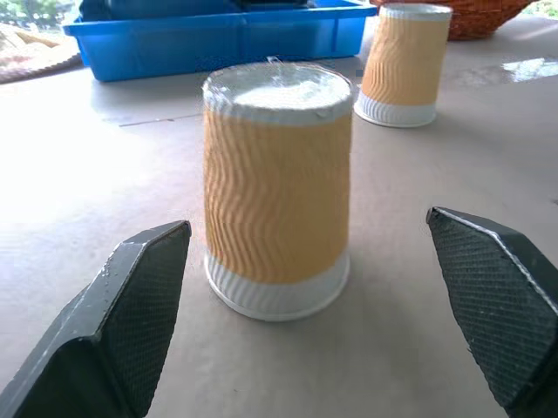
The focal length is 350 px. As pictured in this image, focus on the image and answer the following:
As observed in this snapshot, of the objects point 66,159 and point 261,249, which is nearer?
point 261,249

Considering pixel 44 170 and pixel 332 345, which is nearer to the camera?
pixel 332 345

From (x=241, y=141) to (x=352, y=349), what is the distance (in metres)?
0.09

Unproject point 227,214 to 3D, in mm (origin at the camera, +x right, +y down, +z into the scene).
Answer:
(-19, 1, 122)

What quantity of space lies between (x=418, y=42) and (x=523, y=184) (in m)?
0.13

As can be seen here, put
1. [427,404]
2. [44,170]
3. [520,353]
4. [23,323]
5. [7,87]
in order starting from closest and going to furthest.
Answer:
[520,353] → [427,404] → [23,323] → [44,170] → [7,87]

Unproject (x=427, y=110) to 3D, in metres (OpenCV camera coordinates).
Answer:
(0.126, -0.087, 0.292)

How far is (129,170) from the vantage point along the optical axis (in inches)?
9.51

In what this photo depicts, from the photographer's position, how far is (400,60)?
260 mm

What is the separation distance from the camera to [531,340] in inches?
2.41

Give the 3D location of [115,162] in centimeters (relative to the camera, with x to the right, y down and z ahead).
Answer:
(-12.1, -3.6, 25.1)

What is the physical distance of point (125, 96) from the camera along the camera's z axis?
355 millimetres

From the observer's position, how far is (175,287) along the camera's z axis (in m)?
0.09

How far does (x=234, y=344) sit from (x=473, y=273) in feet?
0.29

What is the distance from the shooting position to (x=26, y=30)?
0.42 m

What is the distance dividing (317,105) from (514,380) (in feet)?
0.27

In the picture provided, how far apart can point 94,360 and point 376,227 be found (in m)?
0.16

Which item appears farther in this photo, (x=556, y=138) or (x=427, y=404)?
(x=556, y=138)

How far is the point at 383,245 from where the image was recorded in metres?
0.18

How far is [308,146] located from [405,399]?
0.09m

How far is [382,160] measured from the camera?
25.4 cm

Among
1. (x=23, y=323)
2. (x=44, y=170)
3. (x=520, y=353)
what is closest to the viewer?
(x=520, y=353)

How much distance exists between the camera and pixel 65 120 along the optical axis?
313 millimetres
